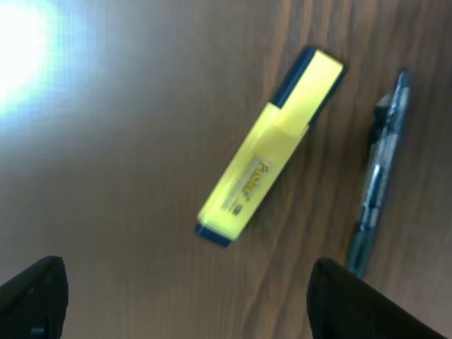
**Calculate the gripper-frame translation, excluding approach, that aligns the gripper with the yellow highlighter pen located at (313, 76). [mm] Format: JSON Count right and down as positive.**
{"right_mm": 64, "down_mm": -21}

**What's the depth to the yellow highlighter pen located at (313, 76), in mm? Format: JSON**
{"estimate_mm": 185}

